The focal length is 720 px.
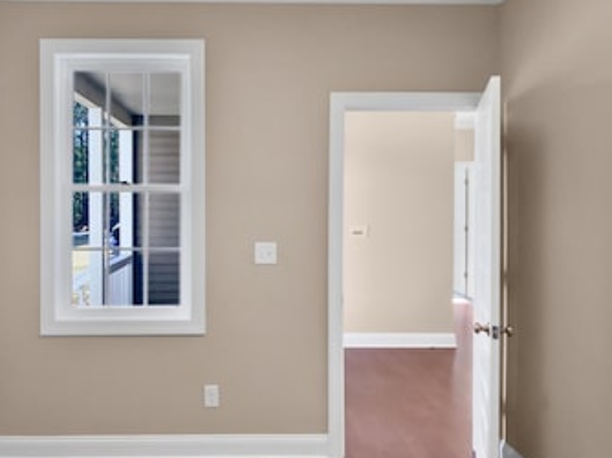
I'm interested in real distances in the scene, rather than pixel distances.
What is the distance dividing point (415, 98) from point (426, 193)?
415 centimetres

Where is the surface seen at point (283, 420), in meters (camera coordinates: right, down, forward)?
(-0.13, 1.08, 3.98)

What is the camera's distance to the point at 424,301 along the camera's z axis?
26.4ft

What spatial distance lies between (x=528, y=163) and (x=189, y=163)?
1.76 metres

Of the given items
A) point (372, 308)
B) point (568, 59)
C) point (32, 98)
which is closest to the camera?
point (568, 59)

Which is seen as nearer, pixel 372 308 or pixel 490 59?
pixel 490 59

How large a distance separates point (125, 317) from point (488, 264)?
1.98 m

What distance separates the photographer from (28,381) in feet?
12.6

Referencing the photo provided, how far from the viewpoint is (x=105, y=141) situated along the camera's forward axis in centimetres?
408

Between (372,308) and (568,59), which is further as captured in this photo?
(372,308)

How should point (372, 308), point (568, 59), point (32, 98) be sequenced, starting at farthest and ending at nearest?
point (372, 308) → point (32, 98) → point (568, 59)

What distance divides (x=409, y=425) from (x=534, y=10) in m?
2.63

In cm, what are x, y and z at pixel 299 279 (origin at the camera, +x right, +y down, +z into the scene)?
(-4, 29, 404)

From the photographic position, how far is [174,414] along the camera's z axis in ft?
12.9

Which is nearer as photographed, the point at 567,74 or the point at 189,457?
the point at 567,74

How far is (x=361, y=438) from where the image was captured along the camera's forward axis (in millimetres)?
4460

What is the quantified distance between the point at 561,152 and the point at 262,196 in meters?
1.54

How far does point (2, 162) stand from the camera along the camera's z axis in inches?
152

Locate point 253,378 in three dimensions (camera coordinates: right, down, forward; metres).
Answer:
(-0.29, 0.84, 3.98)

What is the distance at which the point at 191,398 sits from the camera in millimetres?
3936

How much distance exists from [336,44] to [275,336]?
1.64m

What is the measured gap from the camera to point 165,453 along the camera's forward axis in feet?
12.8

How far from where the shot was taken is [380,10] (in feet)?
13.6
